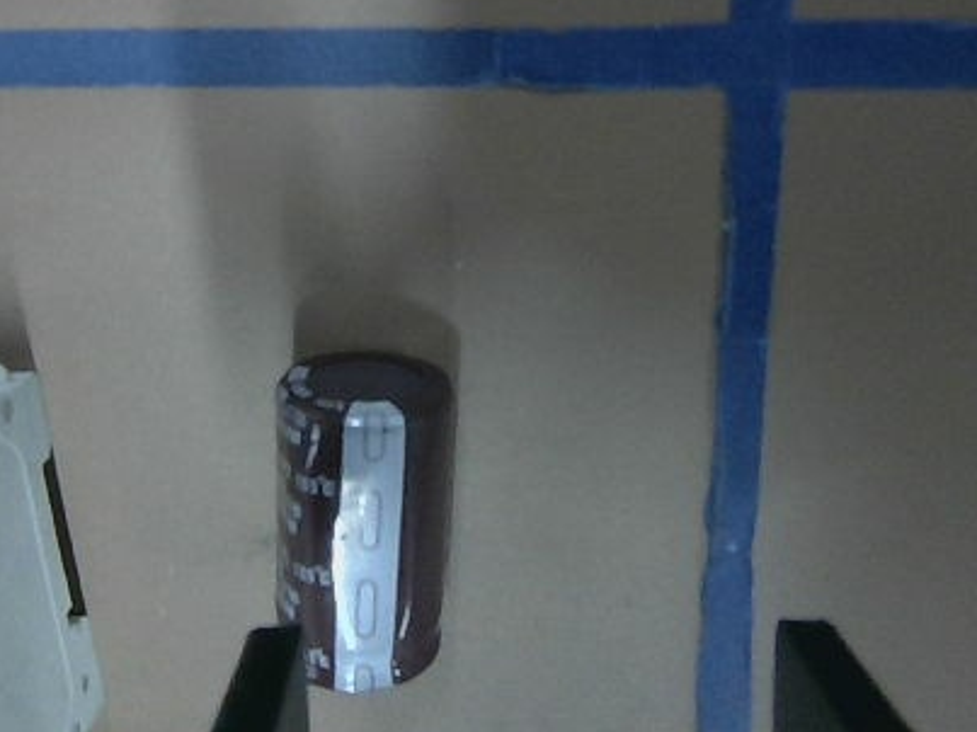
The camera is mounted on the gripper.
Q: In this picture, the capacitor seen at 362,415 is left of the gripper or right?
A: From what I can see, left.
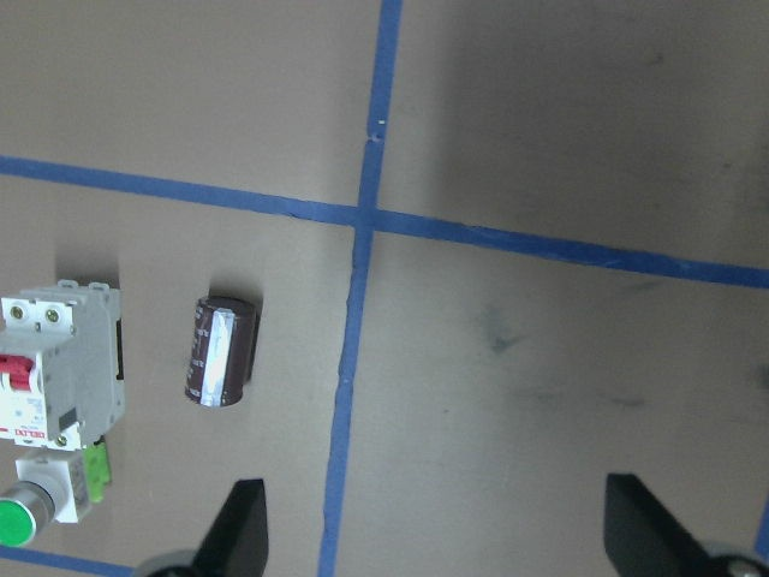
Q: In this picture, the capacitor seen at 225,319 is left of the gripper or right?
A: From what I can see, left.
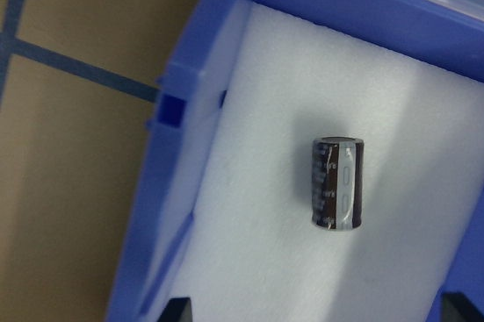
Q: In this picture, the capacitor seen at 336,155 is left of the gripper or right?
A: From what I can see, right.
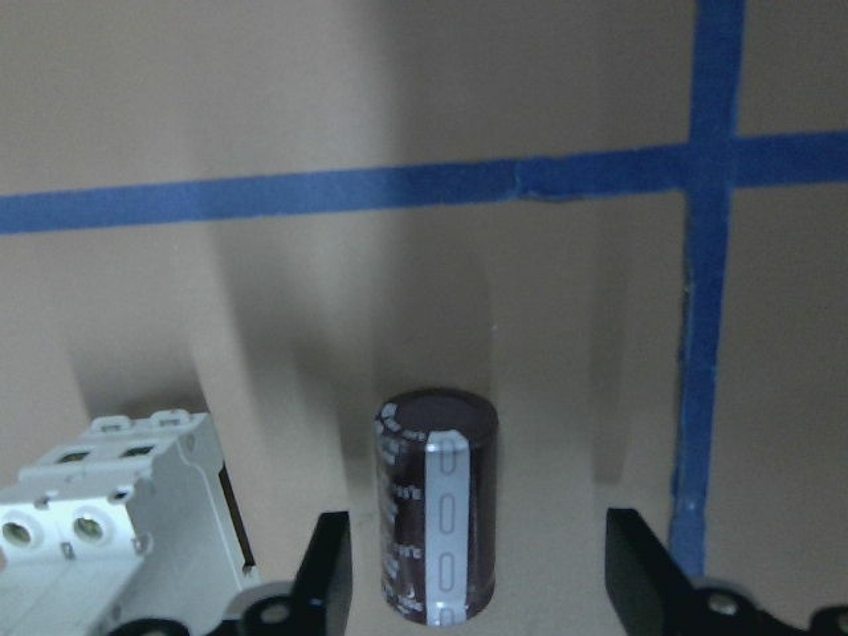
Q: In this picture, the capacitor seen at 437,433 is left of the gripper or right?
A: From what I can see, left.
